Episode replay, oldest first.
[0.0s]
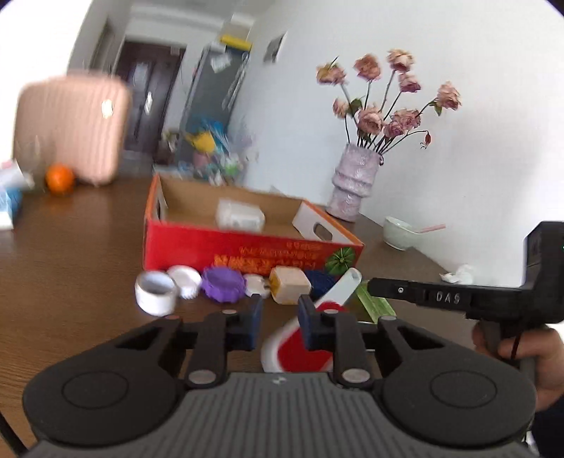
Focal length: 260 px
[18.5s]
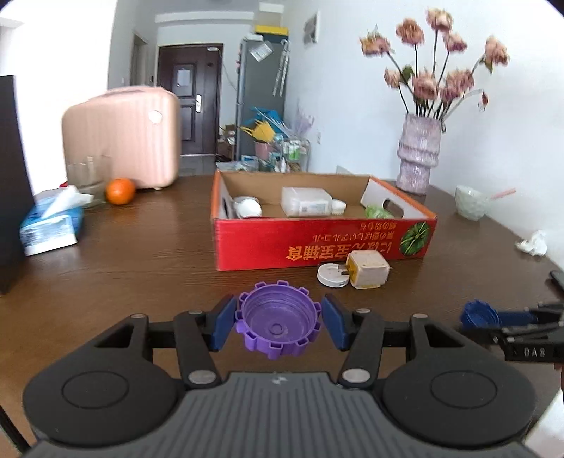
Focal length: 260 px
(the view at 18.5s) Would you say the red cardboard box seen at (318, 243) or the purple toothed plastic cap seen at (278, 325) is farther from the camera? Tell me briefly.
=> The red cardboard box is further away.
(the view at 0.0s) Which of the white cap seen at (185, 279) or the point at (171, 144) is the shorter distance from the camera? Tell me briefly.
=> The white cap seen at (185, 279) is nearer.
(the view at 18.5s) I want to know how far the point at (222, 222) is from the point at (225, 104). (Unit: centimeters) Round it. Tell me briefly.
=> Looks like 461 cm.
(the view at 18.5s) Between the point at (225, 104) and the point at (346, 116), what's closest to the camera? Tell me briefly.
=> The closer one is the point at (346, 116).
